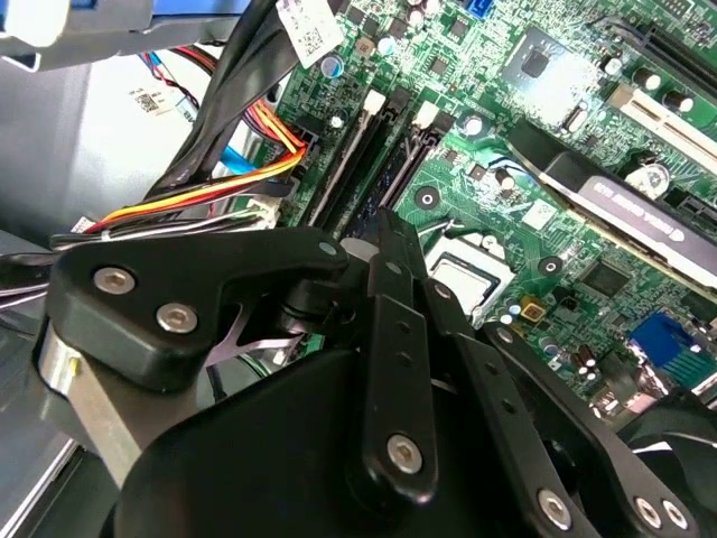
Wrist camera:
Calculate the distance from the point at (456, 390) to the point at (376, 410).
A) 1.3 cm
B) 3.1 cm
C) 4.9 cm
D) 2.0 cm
B
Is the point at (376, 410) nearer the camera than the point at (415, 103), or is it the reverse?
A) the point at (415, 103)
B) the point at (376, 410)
B
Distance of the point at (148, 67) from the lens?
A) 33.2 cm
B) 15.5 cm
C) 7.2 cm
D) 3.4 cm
B
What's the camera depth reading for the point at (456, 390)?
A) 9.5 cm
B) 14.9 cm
A
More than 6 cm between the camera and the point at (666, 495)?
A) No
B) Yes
B
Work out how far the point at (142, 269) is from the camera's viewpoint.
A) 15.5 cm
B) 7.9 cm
B
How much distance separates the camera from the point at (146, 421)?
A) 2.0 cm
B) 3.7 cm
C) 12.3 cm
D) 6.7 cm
D
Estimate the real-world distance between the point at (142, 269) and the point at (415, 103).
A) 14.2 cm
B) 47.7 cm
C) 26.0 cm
A
